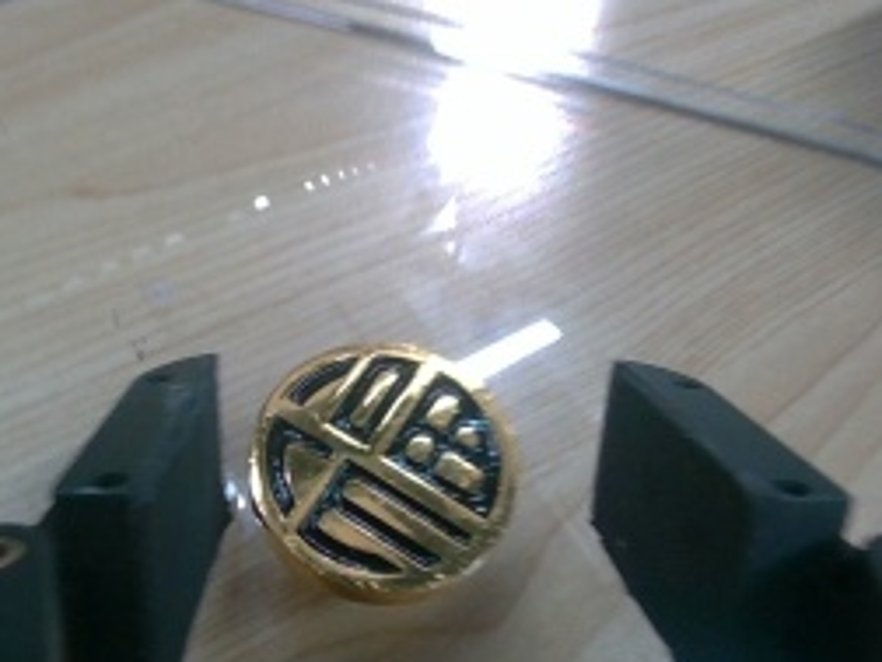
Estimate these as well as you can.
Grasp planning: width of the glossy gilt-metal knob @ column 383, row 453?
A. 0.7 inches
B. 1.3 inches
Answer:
B
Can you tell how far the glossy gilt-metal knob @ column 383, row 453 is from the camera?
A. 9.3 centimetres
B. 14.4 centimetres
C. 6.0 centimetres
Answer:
A
